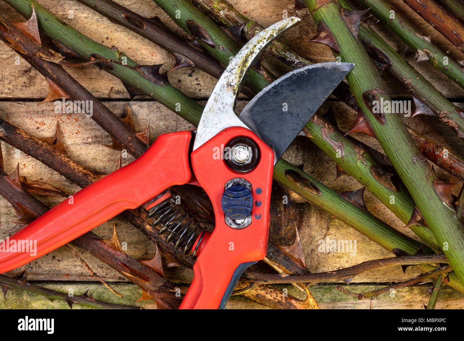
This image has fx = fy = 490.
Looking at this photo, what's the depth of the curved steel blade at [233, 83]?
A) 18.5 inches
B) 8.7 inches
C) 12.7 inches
B)
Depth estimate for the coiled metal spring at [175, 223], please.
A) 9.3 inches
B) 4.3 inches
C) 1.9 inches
A)
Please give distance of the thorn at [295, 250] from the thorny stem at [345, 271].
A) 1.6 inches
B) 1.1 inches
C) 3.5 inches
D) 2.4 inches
B)
